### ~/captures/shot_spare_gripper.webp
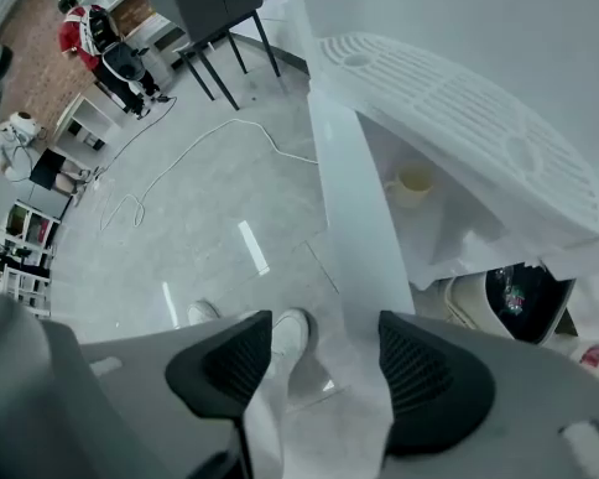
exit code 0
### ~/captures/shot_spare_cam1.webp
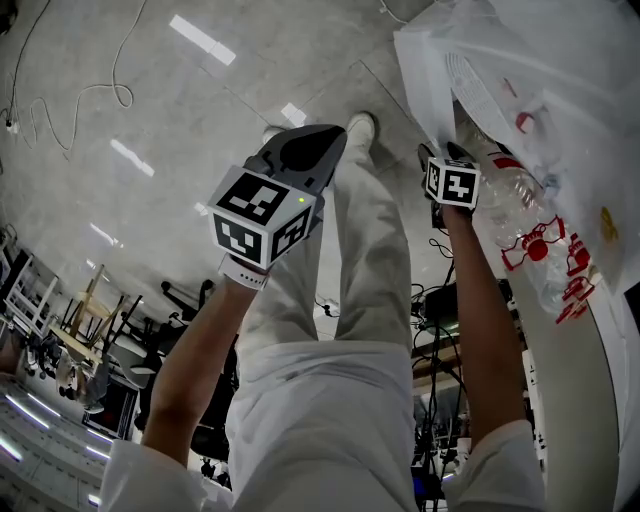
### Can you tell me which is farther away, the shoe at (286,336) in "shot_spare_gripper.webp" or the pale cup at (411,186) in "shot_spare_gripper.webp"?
The shoe

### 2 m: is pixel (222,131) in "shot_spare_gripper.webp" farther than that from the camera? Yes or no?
No

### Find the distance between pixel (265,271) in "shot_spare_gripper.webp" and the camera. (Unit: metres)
0.581 m

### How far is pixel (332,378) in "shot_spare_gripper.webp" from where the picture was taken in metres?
0.443 m

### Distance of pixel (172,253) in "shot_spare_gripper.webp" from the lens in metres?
0.731 m

